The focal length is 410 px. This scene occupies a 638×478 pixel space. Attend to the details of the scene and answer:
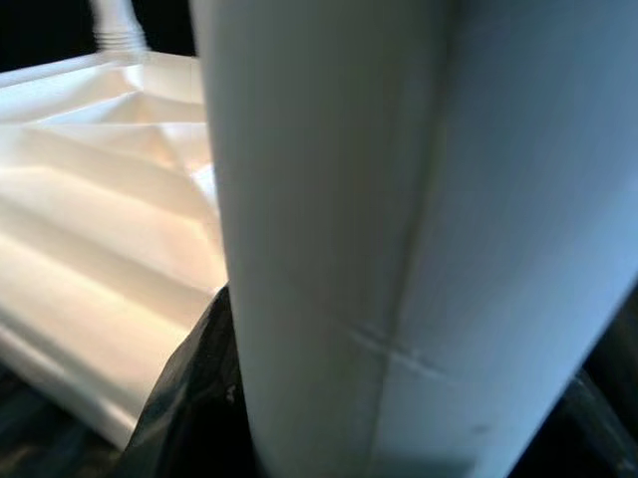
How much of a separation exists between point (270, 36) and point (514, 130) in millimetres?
28

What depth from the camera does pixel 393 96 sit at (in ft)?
0.137

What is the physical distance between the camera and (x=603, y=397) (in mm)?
60

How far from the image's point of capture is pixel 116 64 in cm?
39.5

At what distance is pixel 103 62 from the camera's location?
402 millimetres

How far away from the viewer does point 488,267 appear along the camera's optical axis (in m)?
0.049

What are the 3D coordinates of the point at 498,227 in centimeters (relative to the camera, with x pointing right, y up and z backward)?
(2.1, 0.1, -4.6)

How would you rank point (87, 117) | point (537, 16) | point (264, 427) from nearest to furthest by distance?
point (537, 16) < point (264, 427) < point (87, 117)

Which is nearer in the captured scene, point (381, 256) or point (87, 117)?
point (381, 256)

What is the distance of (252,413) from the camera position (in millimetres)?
62

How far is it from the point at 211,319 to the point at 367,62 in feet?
0.160

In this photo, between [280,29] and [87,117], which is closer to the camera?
[280,29]

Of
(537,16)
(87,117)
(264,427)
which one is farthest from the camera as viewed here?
(87,117)

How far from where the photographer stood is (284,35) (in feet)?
0.141

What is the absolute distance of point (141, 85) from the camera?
34.9cm

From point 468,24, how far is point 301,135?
2.0 centimetres

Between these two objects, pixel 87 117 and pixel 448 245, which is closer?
pixel 448 245

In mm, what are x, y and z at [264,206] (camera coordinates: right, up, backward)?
(-7, 4, -53)

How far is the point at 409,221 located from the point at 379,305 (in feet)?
0.041

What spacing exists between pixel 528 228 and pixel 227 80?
0.132 ft

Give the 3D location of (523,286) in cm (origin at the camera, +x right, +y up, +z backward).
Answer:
(2.6, -0.6, -5.0)

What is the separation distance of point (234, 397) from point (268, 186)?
3.3cm

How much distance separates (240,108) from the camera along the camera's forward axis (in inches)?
1.94
